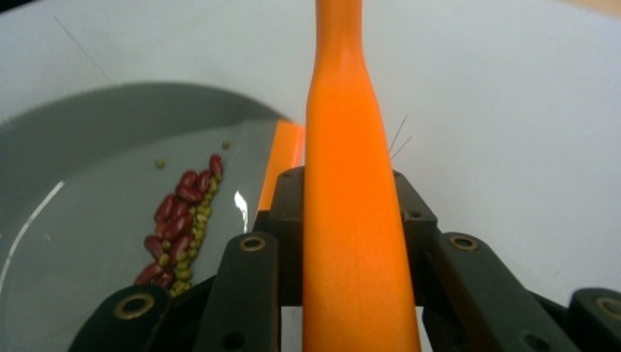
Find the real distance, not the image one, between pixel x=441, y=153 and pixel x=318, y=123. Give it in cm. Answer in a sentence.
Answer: The actual distance between pixel x=441, y=153 and pixel x=318, y=123 is close to 11.1 centimeters.
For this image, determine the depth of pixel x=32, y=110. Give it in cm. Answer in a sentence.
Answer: In camera coordinates, pixel x=32, y=110 has a depth of 15.6 centimeters.
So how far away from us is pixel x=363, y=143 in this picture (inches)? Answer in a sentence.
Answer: The camera sees pixel x=363, y=143 at a depth of 3.4 inches.
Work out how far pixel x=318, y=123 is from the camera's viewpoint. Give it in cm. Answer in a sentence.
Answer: Pixel x=318, y=123 sits 9.2 centimeters from the camera.
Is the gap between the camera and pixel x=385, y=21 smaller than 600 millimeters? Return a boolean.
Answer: True
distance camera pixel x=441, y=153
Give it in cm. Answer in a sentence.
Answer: The distance from the camera to pixel x=441, y=153 is 17.7 centimeters.
